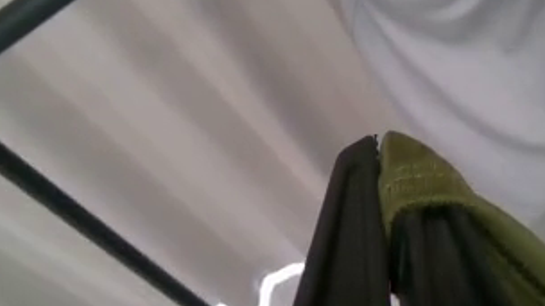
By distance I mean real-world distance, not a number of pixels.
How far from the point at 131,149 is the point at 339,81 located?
47.1cm

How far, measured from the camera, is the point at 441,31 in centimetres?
61.1

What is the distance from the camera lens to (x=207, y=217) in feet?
4.64

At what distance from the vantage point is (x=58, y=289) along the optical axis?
1402 millimetres

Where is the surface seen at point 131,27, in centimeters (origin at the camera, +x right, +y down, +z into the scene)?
(-25.6, -23.1, 111.3)

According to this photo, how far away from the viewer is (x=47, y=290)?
1395mm

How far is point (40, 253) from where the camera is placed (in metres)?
1.33

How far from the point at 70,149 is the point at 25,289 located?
1.269 feet

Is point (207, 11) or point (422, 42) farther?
point (207, 11)

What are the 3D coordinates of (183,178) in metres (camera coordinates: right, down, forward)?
(-0.196, 0.058, 1.334)

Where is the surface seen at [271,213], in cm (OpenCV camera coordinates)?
(0.1, 15.4, 146.7)

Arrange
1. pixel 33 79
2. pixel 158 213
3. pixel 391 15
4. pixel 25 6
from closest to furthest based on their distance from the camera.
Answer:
pixel 25 6, pixel 391 15, pixel 33 79, pixel 158 213

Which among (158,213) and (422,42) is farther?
(158,213)

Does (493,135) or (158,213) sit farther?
(158,213)

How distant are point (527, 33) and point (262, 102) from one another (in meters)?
0.76

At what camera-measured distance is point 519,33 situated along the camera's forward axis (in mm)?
581

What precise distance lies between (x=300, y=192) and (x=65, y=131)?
0.56m

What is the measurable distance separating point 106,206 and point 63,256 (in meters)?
0.17

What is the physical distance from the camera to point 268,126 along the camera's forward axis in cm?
131.3

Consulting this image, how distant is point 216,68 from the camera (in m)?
1.20

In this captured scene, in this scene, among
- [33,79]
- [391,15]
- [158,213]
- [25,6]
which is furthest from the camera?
[158,213]

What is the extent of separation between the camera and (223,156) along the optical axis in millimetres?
1330

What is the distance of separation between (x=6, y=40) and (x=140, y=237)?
0.99 metres
